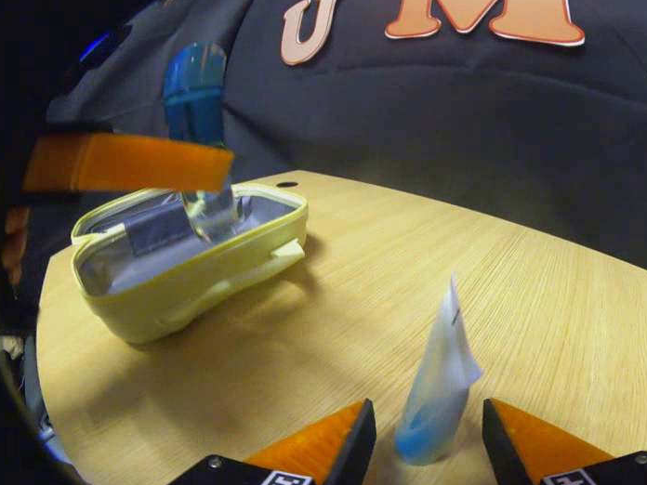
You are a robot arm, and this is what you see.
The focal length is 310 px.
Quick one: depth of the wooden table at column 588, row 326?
around 19.9 cm
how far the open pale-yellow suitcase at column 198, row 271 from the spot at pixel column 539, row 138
around 48.7 cm
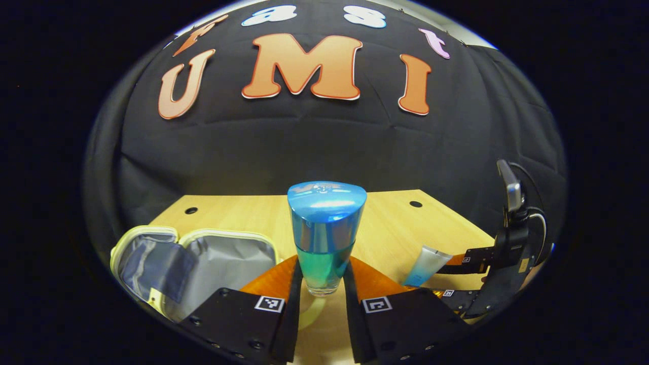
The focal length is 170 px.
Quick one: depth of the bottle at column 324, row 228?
around 7.3 cm
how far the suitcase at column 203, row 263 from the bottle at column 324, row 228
around 35.8 cm
